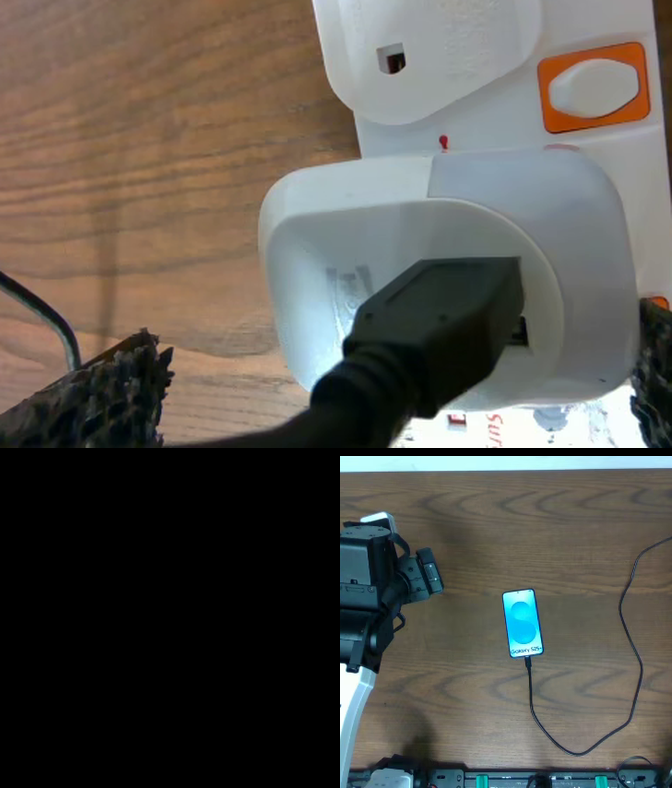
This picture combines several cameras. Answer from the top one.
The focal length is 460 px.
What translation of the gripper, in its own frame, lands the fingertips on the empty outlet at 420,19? 10 mm right, 65 mm up, 30 mm forward
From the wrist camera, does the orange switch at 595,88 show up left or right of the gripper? right
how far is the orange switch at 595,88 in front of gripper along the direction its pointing about 19 mm
